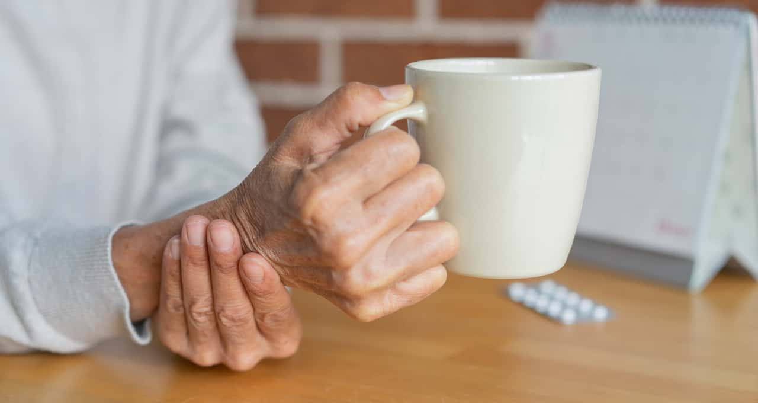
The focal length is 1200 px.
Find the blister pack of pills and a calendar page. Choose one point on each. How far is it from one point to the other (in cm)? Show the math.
Blister pack of pills: at (558, 302), depth ≈ 74.6 cm
Calendar page: at (651, 121), depth ≈ 81.7 cm
Offset across the image ≈ 13.9 cm
Depth offset = 81.7 - 74.6 = 7.1 cm
Total distance = √(offset across the image² + depth offset²) = √(13.9² + 7.1²) = 15.6 cm
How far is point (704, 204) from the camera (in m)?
0.787
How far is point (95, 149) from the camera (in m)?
0.937
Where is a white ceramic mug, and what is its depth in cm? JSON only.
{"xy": [505, 156], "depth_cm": 55.9}
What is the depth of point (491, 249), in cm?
57.8
